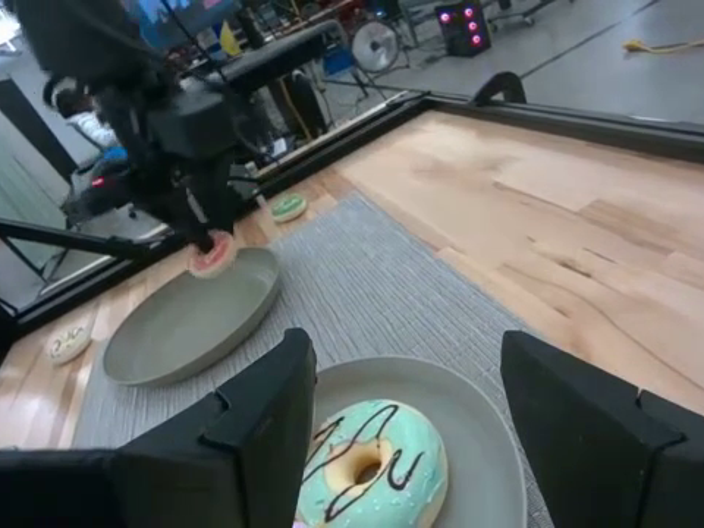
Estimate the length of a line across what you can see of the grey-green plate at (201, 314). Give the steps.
Physical size ≈ 18.7 cm
Edge pixels: (108, 378), (278, 265)
Apparent size = √((278 − 108)² + (378 − 265)²) = 204 px
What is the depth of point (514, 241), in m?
0.394
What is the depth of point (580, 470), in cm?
7.5
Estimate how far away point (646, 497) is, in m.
0.060
